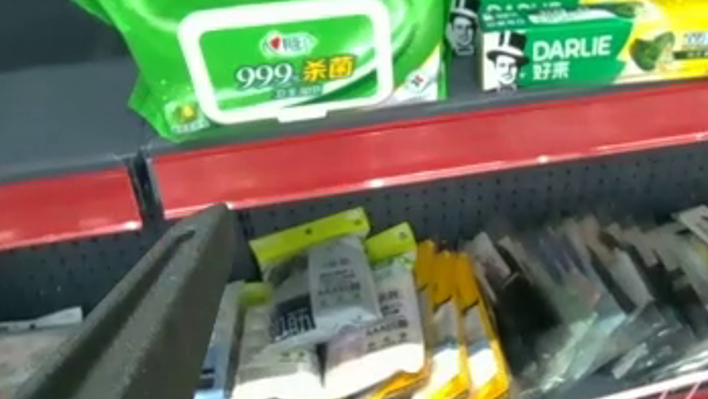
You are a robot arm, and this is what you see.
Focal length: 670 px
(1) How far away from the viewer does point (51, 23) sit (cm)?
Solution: Approximately 62.1cm.
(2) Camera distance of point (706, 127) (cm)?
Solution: Approximately 46.2cm.
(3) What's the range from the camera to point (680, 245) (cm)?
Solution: Approximately 86.9cm.
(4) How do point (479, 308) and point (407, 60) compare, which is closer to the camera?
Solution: Point (407, 60).
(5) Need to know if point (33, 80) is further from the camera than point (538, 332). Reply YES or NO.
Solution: NO.
